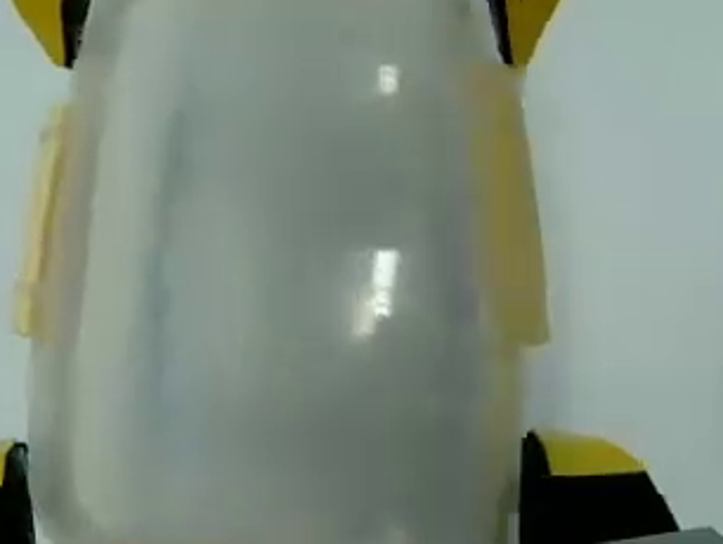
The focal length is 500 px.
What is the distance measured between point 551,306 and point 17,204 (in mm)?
221

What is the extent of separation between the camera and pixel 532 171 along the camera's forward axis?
175 millimetres

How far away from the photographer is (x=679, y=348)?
16.0 cm

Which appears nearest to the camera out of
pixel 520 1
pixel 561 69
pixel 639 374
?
pixel 520 1

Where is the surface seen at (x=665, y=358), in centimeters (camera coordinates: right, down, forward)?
(11.3, 3.4, 16.0)

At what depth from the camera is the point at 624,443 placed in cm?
15.5

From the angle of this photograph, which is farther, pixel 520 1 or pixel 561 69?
pixel 561 69

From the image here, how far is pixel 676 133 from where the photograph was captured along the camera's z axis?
175 mm

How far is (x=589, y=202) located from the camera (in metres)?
0.17

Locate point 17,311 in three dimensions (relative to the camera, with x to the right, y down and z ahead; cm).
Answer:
(-14.1, 2.0, 17.3)

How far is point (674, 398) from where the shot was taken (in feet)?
0.52

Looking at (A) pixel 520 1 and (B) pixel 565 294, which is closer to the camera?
(A) pixel 520 1

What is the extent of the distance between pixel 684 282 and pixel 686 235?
0.061 feet

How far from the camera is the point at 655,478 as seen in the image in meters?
0.15

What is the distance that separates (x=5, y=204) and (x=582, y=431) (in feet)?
0.83

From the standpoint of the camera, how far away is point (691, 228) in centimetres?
16.8

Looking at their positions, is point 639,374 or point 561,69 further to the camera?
point 561,69

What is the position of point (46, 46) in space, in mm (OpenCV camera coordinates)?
(-89, -64, 112)

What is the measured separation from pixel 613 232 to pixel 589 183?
0.067ft

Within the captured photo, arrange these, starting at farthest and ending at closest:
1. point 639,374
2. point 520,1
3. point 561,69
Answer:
point 561,69 → point 639,374 → point 520,1

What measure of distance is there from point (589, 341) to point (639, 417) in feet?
0.12

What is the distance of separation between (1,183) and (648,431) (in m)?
0.29

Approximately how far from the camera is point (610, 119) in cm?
17.7
